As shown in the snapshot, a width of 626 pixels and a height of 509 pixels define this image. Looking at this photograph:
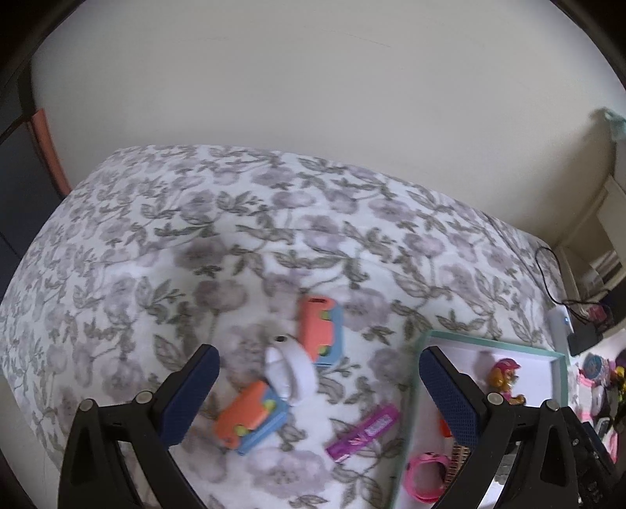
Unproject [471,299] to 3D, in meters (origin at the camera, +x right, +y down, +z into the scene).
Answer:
(0.213, 0.033, 0.282)

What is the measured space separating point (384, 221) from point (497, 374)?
263 millimetres

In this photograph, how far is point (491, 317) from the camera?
0.885ft

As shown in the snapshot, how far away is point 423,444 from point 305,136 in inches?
20.47

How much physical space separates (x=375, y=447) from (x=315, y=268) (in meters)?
0.212

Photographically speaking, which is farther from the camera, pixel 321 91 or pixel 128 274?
pixel 321 91

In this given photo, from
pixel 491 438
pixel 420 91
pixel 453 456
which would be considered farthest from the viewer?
pixel 420 91

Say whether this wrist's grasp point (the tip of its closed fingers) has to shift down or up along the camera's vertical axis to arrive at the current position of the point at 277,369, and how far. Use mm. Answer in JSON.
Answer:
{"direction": "down", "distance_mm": 50}

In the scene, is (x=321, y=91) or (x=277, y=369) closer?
(x=277, y=369)

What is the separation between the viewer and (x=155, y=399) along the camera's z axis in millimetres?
61

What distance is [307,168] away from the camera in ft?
1.340

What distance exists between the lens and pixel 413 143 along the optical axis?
0.376 meters

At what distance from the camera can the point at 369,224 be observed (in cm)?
34.0

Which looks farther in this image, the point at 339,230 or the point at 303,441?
the point at 339,230

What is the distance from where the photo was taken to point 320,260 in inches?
11.59

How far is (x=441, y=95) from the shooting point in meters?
0.289

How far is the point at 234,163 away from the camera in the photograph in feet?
1.342

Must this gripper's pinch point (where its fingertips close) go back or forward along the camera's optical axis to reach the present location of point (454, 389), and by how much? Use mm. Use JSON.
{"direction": "back", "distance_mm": 58}

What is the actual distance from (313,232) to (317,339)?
5.71 inches

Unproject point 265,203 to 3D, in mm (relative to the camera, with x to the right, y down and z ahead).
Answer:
(-79, -110, 349)

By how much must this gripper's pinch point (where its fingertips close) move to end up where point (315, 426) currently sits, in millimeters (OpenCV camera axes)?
(-2, 108, 65)

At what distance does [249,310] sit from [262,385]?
0.088 metres

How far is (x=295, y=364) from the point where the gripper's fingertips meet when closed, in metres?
0.067

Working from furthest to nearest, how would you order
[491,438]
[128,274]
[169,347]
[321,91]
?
[321,91] → [128,274] → [169,347] → [491,438]

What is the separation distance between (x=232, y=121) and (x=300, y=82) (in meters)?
0.172

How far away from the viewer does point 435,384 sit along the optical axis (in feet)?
0.290

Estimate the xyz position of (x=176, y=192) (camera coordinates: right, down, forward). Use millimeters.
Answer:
(-251, -147, 357)
